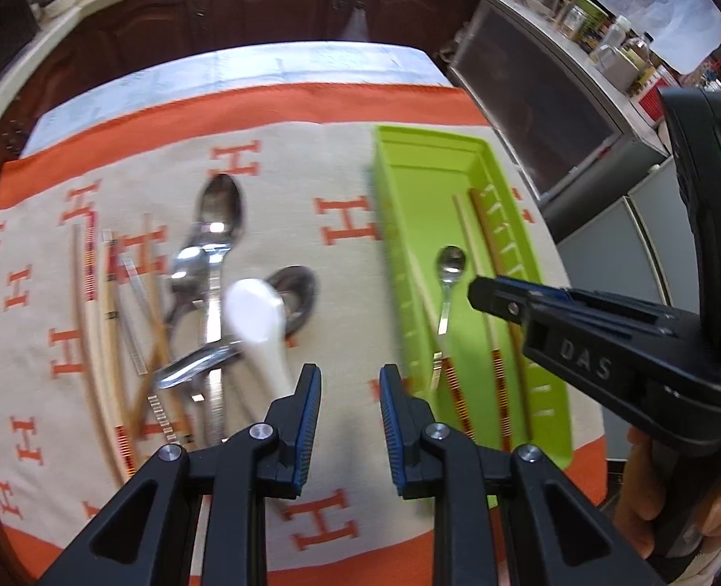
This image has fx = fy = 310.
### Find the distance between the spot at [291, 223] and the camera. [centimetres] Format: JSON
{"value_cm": 22.9}

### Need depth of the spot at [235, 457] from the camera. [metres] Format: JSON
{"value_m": 0.064}

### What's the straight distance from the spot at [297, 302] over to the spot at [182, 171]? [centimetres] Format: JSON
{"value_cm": 16.5}

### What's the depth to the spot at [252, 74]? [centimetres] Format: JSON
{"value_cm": 29.2}

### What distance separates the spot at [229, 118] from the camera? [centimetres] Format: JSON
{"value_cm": 25.3}

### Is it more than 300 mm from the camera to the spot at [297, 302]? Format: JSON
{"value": false}

